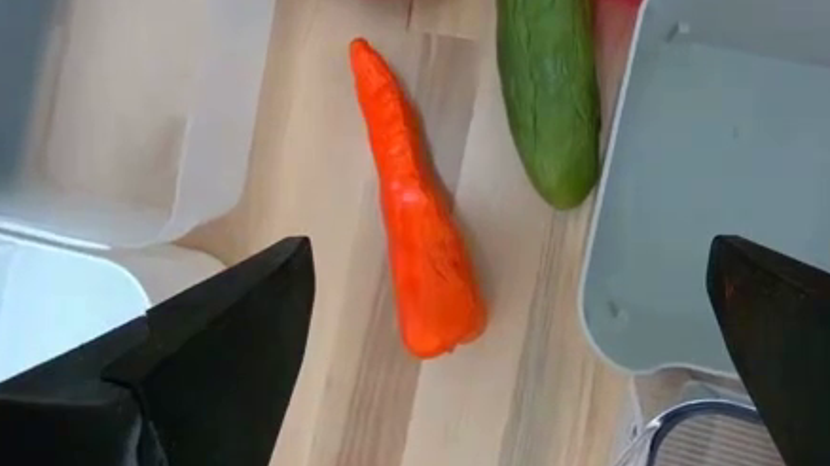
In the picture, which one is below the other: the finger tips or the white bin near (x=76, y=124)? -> The finger tips.
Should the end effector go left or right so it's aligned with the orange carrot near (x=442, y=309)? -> left
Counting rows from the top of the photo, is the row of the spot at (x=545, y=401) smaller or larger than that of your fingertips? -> Larger.
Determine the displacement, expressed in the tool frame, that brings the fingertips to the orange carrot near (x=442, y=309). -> 1.6 centimeters to the left, then 8.5 centimeters down, then 11.6 centimeters forward.
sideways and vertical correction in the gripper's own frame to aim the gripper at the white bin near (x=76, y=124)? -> 20.4 centimeters to the left, then 3.2 centimeters down.
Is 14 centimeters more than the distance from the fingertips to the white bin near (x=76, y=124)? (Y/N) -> N.
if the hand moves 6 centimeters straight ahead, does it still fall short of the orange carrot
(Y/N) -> Y.
